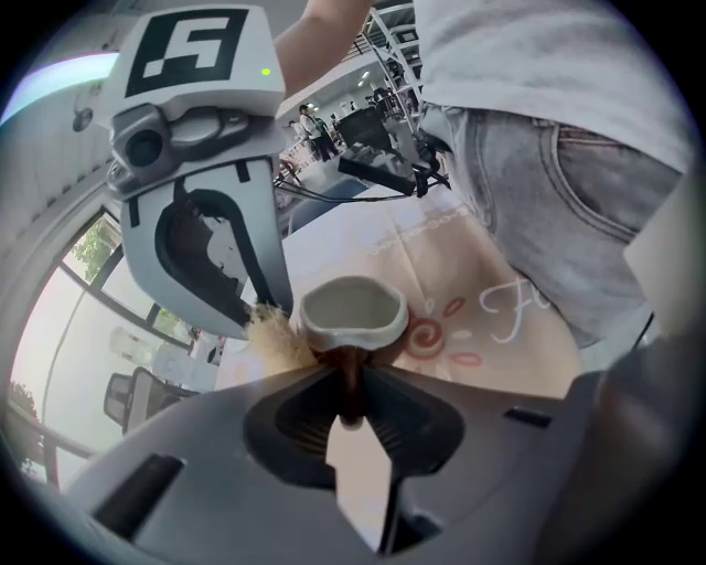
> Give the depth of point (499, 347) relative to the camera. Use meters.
0.116 m
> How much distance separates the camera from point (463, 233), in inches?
7.8 in
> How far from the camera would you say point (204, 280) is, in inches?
3.1 in
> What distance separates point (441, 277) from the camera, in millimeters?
184 mm
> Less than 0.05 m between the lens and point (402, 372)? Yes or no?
no
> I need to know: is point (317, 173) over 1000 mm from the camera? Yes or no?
yes
